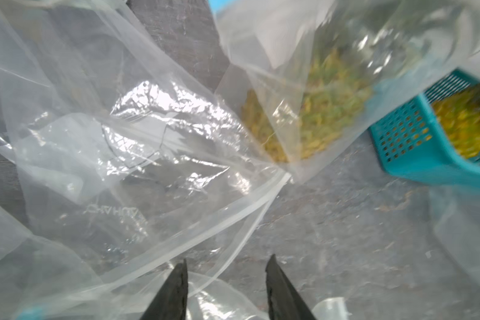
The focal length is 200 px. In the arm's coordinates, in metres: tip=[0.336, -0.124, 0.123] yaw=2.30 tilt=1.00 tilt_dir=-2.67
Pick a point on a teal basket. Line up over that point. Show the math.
Teal basket: at (417, 153)
Where the gripper would land: (178, 270)
Error right in the image: about 0.330 m
Error up in the image: about 0.146 m
Image right, in the arm's axes = (cos(yaw), sin(yaw)) = (cos(2.30), sin(2.30)) = (-0.666, 0.746)
Image up, in the arm's axes = (-sin(yaw), cos(yaw)) = (-0.746, -0.666)
Move = error right * image right + error up * image up = 0.330 * (-0.666, 0.746) + 0.146 * (-0.746, -0.666) = (-0.329, 0.149) m
New position = tip + move = (0.336, -0.124) + (-0.329, 0.149) = (0.007, 0.025) m
Length of the move = sqrt((-0.329)^2 + 0.149^2) = 0.361 m
Lined up already (within 0.02 m)? 0.361 >= 0.02, so no
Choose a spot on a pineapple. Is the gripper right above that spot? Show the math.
Pineapple: at (329, 115)
Where the gripper would land: (178, 270)
Error right in the image: about 0.105 m
Error up in the image: about 0.118 m
Image right, in the arm's axes = (cos(yaw), sin(yaw)) = (cos(2.30), sin(2.30)) = (-0.666, 0.746)
Image up, in the arm's axes = (-sin(yaw), cos(yaw)) = (-0.746, -0.666)
Move = error right * image right + error up * image up = 0.105 * (-0.666, 0.746) + 0.118 * (-0.746, -0.666) = (-0.158, 0.000) m
New position = tip + move = (0.336, -0.124) + (-0.158, 0.000) = (0.178, -0.124) m
Length of the move = sqrt((-0.158)^2 + 0.000^2) = 0.158 m
Lined up (within 0.02 m)? 0.158 >= 0.02, so no
